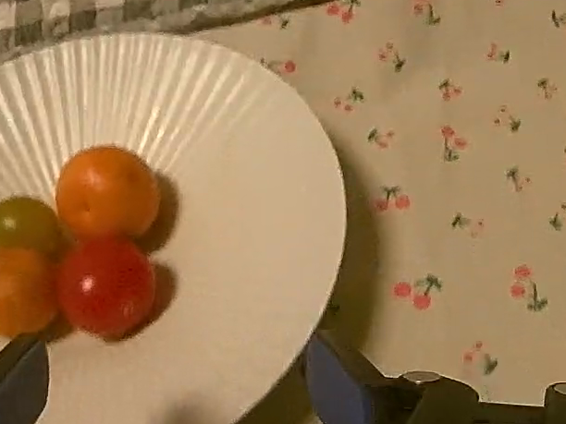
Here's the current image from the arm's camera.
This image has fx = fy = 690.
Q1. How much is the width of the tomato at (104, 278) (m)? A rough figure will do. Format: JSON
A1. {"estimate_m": 0.04}

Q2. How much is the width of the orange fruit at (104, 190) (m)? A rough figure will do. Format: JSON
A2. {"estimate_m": 0.04}

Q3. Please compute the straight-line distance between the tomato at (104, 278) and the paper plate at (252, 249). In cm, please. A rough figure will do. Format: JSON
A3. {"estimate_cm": 5}

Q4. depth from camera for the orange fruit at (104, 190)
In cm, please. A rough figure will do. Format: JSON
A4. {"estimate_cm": 26}

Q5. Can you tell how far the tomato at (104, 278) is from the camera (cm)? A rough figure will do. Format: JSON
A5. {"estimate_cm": 24}

